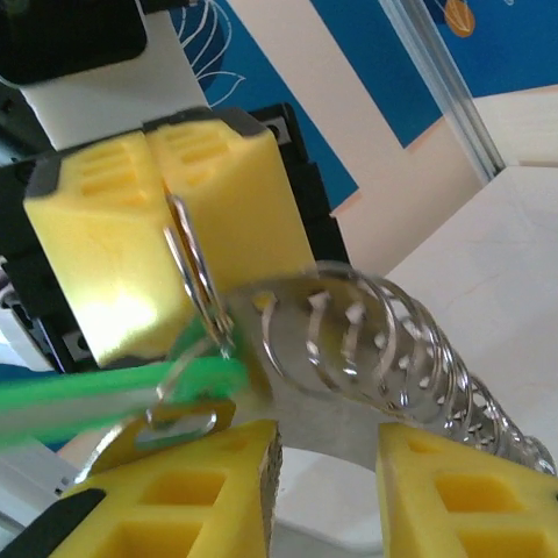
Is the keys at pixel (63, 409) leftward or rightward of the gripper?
Left
